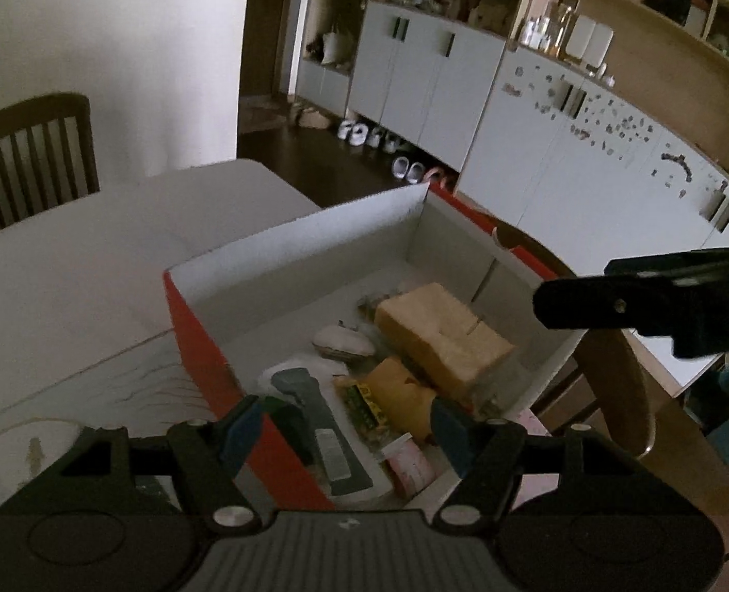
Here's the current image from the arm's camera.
Prompt: Distance of the red cardboard box at (208,347) from the lens? Roughly is fine.
Response: about 0.22 m

Prompt: Say the depth of pixel (514,20). Roughly is fine.
Response: about 1.39 m

Prompt: Depth to pixel (278,300), please. Roughly is fine.
Response: about 0.35 m

Prompt: What's the z-distance of pixel (497,490) from the camera? Roughly is fine.
Response: about 0.07 m

Prompt: Need the closer of pixel (64,410) and pixel (436,129) to the camera.
Response: pixel (64,410)

Prompt: Distance from camera to pixel (411,161): does it exceed 0.9 m?
Response: yes

